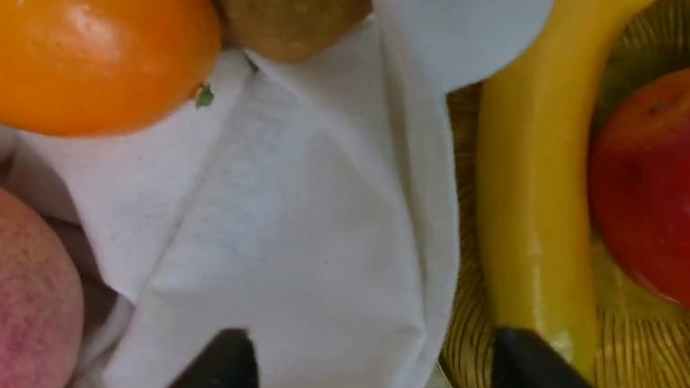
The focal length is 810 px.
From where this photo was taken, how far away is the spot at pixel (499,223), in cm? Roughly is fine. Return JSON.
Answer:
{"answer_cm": 25}
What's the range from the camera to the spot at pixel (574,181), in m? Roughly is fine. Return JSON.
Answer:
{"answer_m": 0.25}
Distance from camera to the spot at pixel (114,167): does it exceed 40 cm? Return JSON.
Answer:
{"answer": false}
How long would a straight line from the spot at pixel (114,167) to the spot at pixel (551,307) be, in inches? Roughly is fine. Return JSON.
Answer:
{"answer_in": 5}
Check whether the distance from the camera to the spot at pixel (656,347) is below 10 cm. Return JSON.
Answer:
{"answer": false}
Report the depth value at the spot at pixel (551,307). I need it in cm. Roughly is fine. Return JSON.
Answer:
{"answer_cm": 24}
